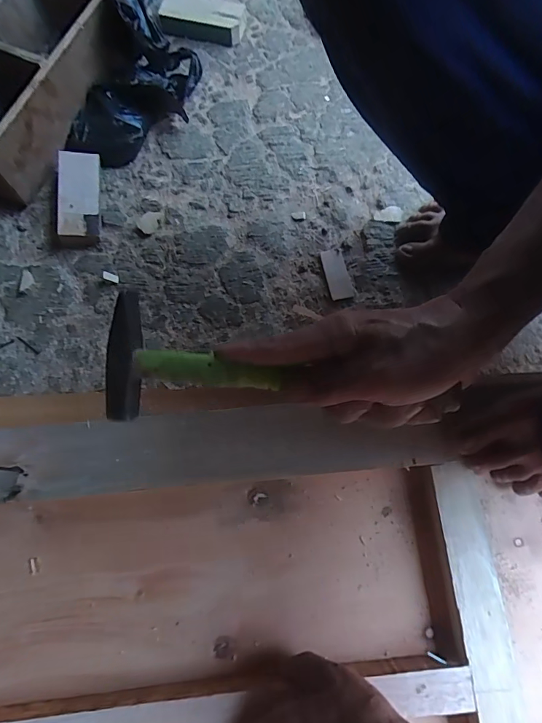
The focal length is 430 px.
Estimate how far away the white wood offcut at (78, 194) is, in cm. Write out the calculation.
Opposite edges: (79, 153), (78, 237)
Actual size ~ 11.3 cm
Size in the image = sqrt((79 - 78)**2 + (237 - 153)**2) = 84 px
Distance = focal length * actual size / size in the image = 430 * 11.3 / 84 = 57.8 cm
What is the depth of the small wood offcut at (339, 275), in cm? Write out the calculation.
Opposite edges: (330, 249), (344, 300)
Actual size ~ 7.0 cm
Size in the image = sqrt((344 - 330)**2 + (300 - 249)**2) = 53 px
Distance = focal length * actual size / size in the image = 430 * 7.0 / 53 = 56.8 cm
